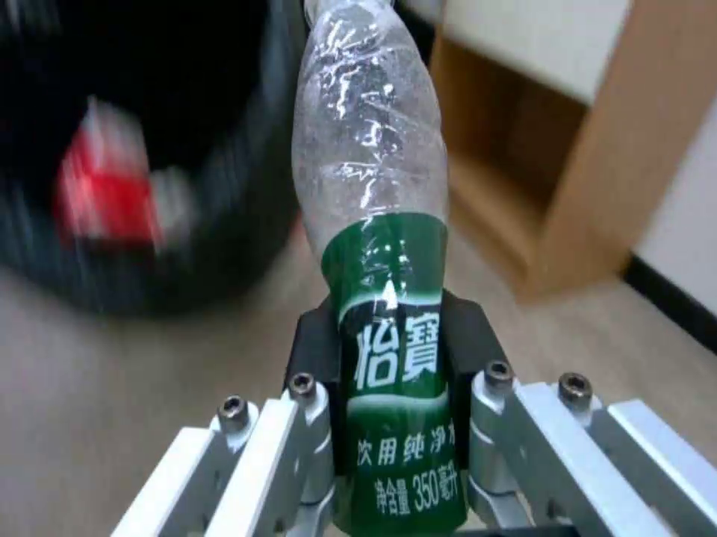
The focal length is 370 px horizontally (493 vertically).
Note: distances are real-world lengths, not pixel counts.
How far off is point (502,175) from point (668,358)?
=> 44.7 centimeters
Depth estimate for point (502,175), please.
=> 92.7 centimeters
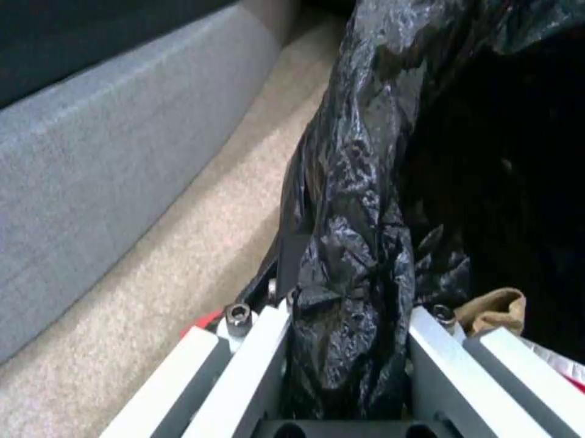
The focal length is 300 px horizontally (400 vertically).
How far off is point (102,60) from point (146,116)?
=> 6.7 centimeters
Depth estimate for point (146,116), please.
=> 39.4 centimeters
